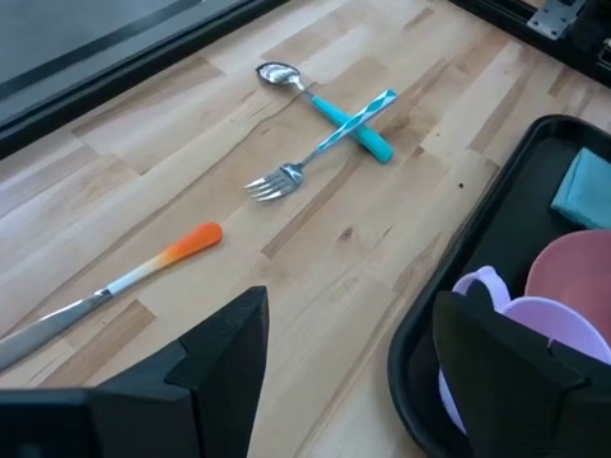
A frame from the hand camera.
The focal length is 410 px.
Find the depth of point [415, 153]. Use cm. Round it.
45
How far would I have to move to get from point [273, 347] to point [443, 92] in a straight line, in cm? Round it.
39
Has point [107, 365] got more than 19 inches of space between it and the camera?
No.
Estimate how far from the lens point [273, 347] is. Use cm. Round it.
32
